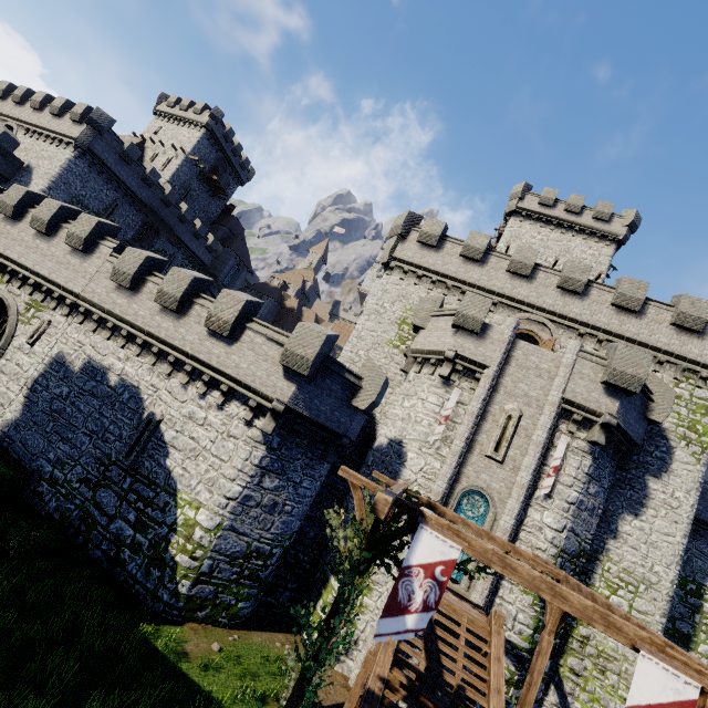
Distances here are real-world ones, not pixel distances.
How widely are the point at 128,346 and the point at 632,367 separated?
73.5 feet

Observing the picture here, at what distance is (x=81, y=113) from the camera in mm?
31906

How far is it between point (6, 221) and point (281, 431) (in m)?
20.5

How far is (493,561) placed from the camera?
6559 mm

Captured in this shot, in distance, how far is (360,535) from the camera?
22.4 feet

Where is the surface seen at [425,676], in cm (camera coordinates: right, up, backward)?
(190, -860, -944)

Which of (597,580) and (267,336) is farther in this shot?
(597,580)

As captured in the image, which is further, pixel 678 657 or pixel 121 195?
pixel 121 195

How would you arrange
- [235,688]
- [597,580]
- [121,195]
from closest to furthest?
1. [235,688]
2. [597,580]
3. [121,195]

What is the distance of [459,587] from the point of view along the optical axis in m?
14.5

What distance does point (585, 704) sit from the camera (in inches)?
579

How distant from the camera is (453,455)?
15.8 m

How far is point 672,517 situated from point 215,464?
21.2 m

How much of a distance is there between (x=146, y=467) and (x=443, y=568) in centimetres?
1282

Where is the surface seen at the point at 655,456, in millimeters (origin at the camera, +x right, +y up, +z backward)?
(15208, -5162, -17859)

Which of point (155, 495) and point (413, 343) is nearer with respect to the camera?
point (155, 495)

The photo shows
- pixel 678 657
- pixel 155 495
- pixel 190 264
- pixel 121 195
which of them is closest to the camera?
pixel 678 657

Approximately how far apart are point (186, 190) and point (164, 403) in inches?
1745

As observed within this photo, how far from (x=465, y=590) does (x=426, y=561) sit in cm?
1045

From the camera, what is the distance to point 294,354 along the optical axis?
13641mm

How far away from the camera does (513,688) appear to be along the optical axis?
13.5 meters

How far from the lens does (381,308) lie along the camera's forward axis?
2311cm

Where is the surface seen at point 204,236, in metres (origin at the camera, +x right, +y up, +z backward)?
(-20.09, 15.79, -47.44)
